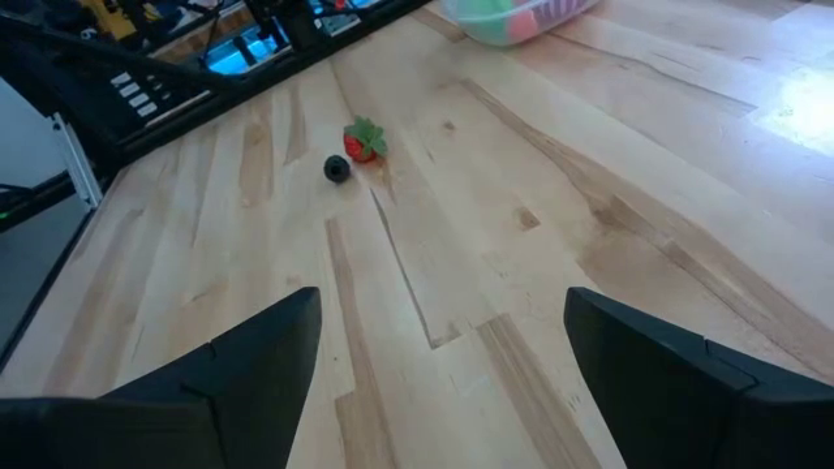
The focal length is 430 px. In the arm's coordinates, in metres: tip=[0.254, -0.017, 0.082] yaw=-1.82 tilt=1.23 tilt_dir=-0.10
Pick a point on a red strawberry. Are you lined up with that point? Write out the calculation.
Red strawberry: pixel (366, 147)
Going straight down, the gripper lands at: (536, 450)
Error right in the image ≈ -0.089 m
Error up in the image ≈ 0.262 m
Image right, in the arm's axes = (cos(yaw), sin(yaw)) = (cos(-1.82), sin(-1.82)) = (-0.247, -0.969)
Image up, in the arm's axes = (-sin(yaw), cos(yaw)) = (0.969, -0.247)
Move = error right × image right + error up × image up = -0.089 × (-0.247, -0.969) + 0.262 × (0.969, -0.247) = (0.276, 0.022) m
Goal = tip + move = (0.254, -0.017) + (0.276, 0.022) = (0.530, 0.005) m
Length of the move = √(0.276² + 0.022²) = 0.277 m
Lined up (within 0.02 m)? 0.277 ≥ 0.02, so no
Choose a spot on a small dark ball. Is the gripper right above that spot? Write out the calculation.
Small dark ball: pixel (336, 167)
Going straight down, the gripper lands at: (536, 450)
Error right in the image ≈ -0.118 m
Error up in the image ≈ 0.251 m
Image right, in the arm's axes = (cos(yaw), sin(yaw)) = (cos(-1.82), sin(-1.82)) = (-0.247, -0.969)
Image up, in the arm's axes = (-sin(yaw), cos(yaw)) = (0.969, -0.247)
Move = error right × image right + error up × image up = -0.118 × (-0.247, -0.969) + 0.251 × (0.969, -0.247) = (0.272, 0.052) m
Goal = tip + move = (0.254, -0.017) + (0.272, 0.052) = (0.526, 0.035) m
Length of the move = √(0.272² + 0.052²) = 0.277 m
Lined up (within 0.02 m)? 0.277 ≥ 0.02, so no
